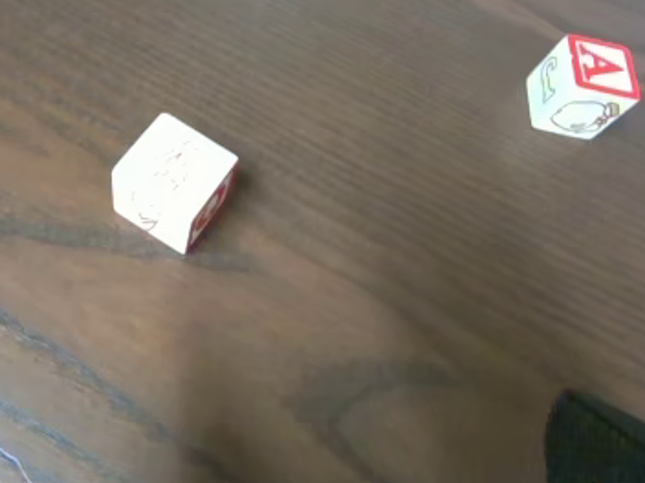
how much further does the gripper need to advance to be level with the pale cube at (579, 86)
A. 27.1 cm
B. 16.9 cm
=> B
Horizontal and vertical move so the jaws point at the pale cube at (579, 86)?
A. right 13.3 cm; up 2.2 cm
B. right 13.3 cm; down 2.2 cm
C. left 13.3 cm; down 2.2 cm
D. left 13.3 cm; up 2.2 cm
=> A
